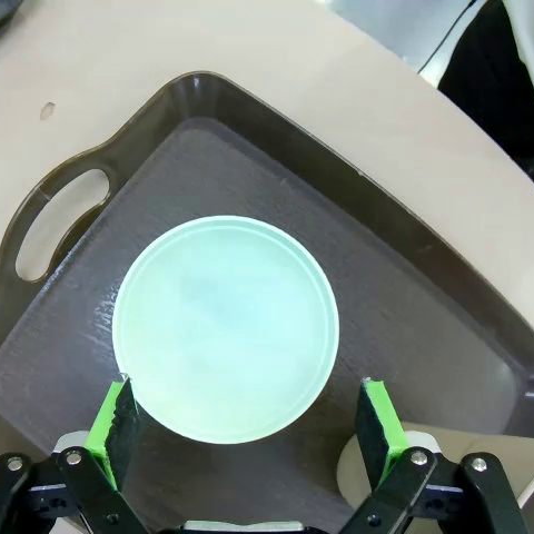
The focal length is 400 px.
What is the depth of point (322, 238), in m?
0.264
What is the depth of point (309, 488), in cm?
23.8
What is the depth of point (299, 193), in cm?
26.7
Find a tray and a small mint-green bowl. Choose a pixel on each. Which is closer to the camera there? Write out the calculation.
Tray: at (205, 150), depth ≈ 26.4 cm
Small mint-green bowl: at (269, 330), depth ≈ 21.9 cm
Depths: 21.9 < 26.4
Closer to the camera: small mint-green bowl
